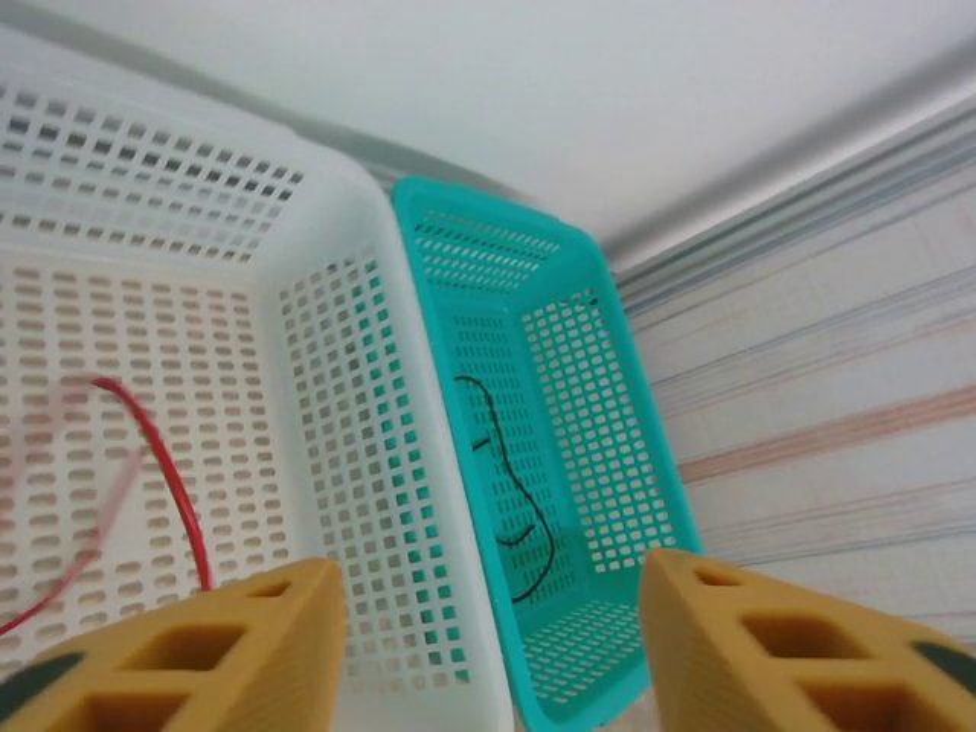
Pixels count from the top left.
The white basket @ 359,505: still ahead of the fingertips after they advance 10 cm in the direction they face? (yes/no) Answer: yes
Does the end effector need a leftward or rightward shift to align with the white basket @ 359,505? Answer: left
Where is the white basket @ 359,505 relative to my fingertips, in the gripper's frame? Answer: left: 7.3 cm, then down: 15.1 cm, then forward: 20.0 cm
